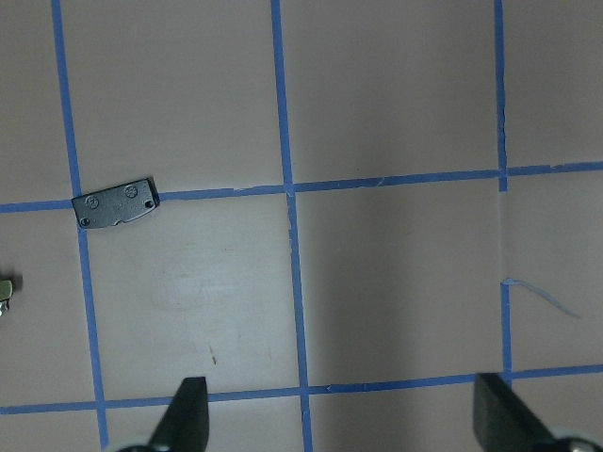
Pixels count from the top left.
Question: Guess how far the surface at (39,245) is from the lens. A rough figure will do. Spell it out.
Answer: Five hundred millimetres

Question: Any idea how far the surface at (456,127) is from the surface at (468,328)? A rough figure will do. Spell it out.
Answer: Two hundred thirty-three millimetres

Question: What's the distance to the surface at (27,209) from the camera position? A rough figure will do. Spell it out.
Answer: Four hundred ninety-six millimetres

